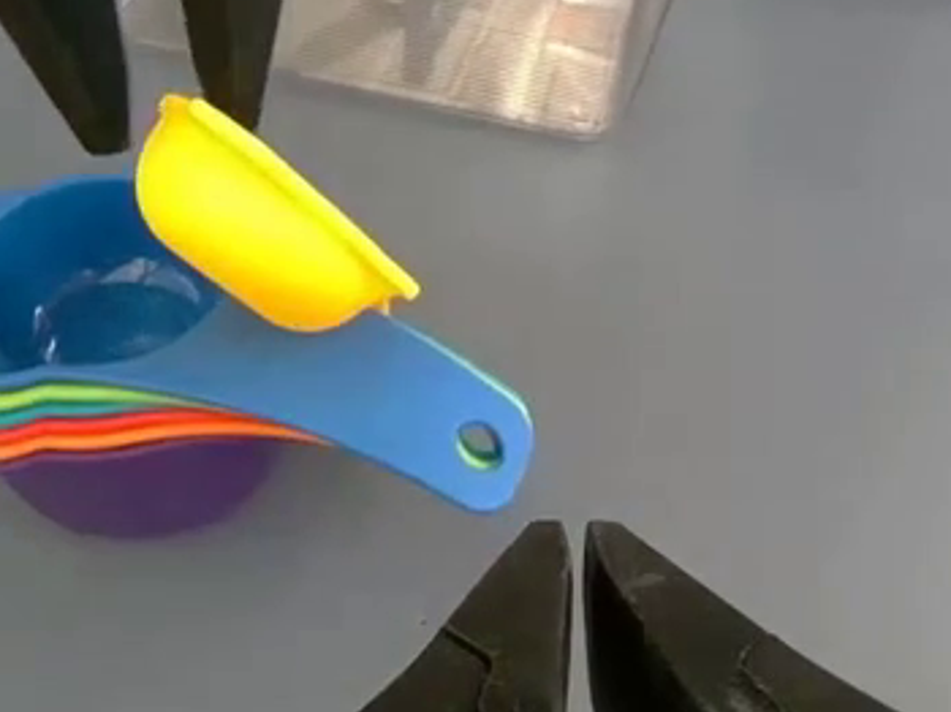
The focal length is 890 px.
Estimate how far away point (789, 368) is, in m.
0.283
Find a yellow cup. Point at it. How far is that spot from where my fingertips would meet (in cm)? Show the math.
Where the fingertips would meet: pixel (590, 579), depth ≈ 10.9 cm
Yellow cup: pixel (267, 216), depth ≈ 15.4 cm
Forward = object depth - fingertip depth = 15.4 - 10.9 = 4.5 cm
Right of the fingertips ≈ -5.2 cm
Down from the fingertips ≈ -5.5 cm
Total distance = √(forward² + right² + down²) = √(4.5² + (-5.2)² + (-5.5)²) = 8.8 cm
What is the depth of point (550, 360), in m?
0.275
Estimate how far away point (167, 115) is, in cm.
14.7
